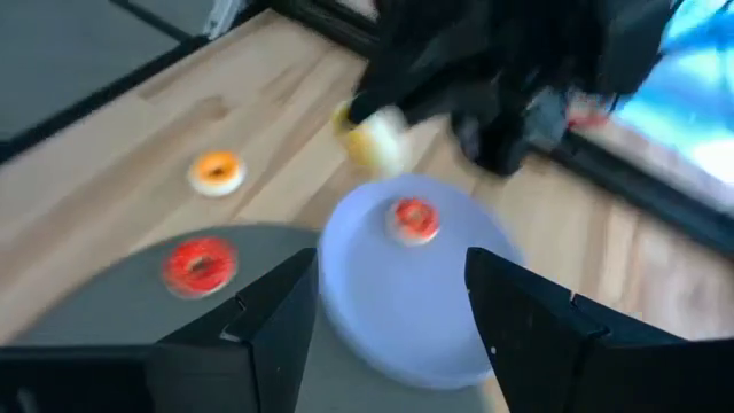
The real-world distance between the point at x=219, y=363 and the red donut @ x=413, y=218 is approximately thirty-two centimetres.
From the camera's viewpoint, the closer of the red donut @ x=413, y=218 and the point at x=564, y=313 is the point at x=564, y=313.
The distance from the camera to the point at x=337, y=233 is thirty-four centimetres.
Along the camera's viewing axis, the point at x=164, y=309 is twenty-nine centimetres out.
